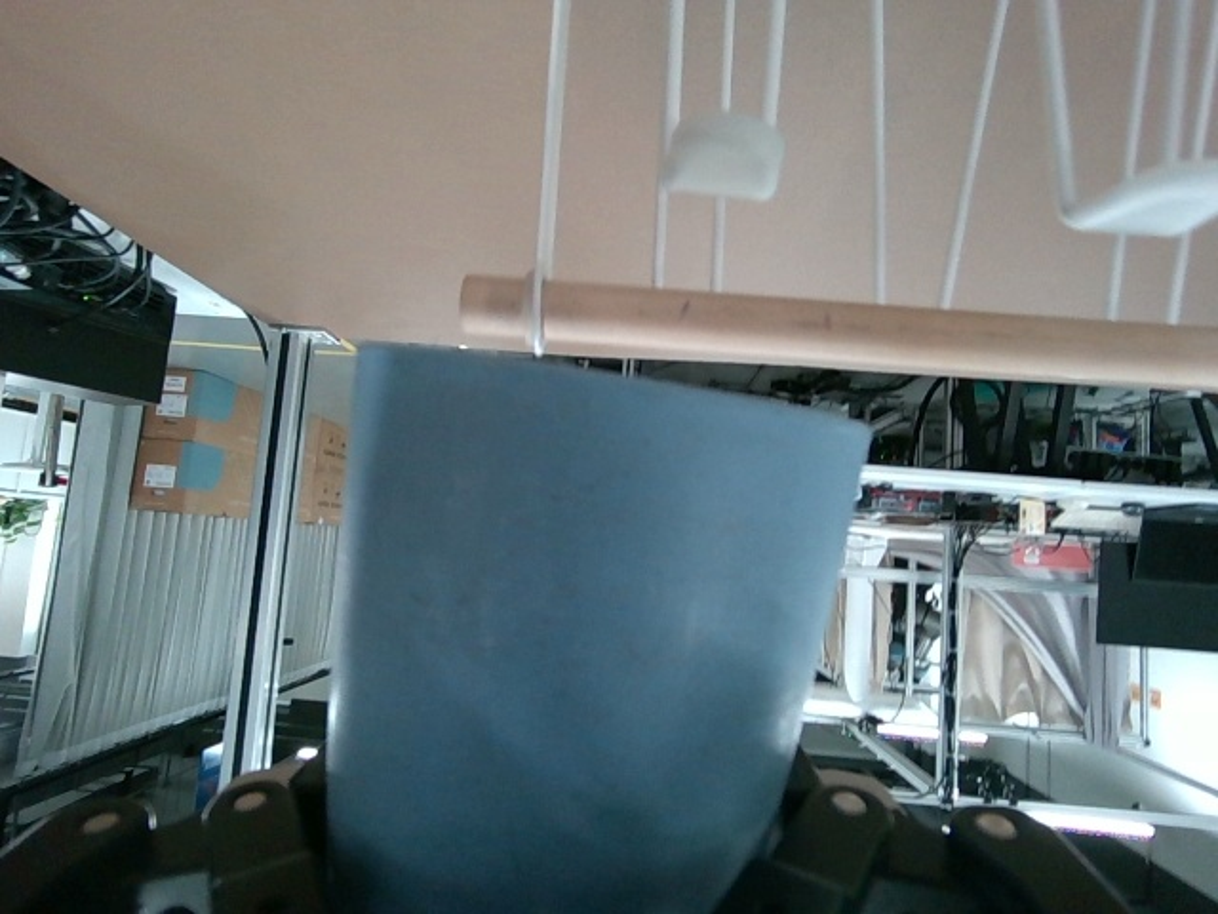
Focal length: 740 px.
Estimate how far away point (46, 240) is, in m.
0.575
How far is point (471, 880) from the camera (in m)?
0.094
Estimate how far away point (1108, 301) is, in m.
0.567
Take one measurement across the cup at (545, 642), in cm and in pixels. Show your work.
Physical size ≈ 6.9 cm
Edge pixels: (336, 626), (812, 664)
Apparent size = √((812 - 336)² + (664 - 626)²) = 478 px
